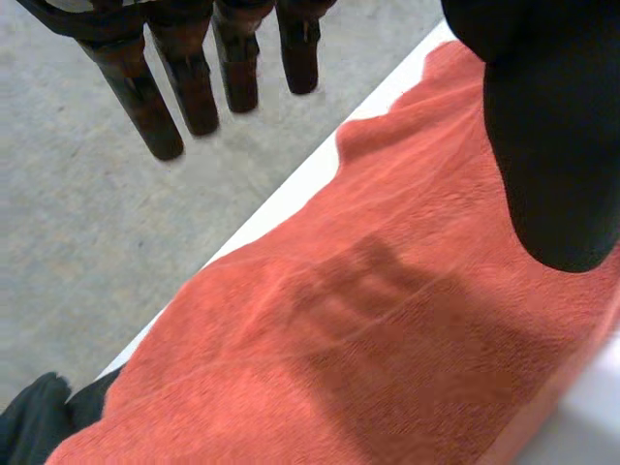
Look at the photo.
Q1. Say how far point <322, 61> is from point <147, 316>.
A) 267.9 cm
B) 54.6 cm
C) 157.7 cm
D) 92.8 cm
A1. B

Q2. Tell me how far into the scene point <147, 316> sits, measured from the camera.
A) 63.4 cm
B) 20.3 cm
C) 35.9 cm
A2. A

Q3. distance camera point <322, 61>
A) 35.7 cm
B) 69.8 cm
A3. B

